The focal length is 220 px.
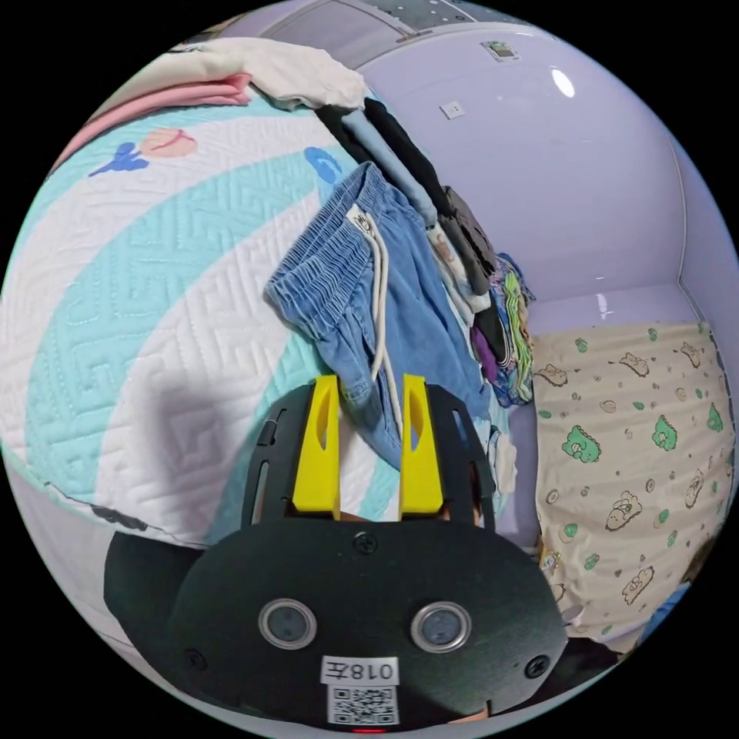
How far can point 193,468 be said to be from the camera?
0.103 meters

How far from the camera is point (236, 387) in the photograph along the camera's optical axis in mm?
132

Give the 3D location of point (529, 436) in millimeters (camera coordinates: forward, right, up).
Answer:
(1238, 1098, -422)

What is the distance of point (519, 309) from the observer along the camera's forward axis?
131.3cm

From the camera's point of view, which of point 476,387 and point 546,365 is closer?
point 476,387

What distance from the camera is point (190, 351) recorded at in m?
0.108

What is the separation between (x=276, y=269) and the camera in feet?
0.567

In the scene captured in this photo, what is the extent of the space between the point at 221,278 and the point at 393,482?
293 millimetres

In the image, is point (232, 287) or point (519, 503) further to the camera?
point (519, 503)

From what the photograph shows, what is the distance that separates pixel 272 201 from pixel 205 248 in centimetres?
10.6

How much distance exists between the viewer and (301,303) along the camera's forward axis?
17.1 cm

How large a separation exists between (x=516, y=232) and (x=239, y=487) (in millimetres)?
2046

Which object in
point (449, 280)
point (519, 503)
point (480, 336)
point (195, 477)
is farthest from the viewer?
point (519, 503)

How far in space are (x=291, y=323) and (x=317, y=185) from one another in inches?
9.08

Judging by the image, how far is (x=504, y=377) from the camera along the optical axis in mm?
1137

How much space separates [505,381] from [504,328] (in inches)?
13.34

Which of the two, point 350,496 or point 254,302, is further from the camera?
point 350,496

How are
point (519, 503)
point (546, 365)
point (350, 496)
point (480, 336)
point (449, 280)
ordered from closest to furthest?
1. point (350, 496)
2. point (449, 280)
3. point (480, 336)
4. point (519, 503)
5. point (546, 365)

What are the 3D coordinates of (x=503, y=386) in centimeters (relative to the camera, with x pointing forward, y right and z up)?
(121.4, 83.1, -7.1)

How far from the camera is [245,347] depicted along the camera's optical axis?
0.141 meters

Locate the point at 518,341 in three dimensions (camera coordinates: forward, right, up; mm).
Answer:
(1116, 881, 205)

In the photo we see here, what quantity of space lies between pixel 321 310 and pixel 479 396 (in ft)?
2.184

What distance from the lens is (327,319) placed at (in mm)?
189
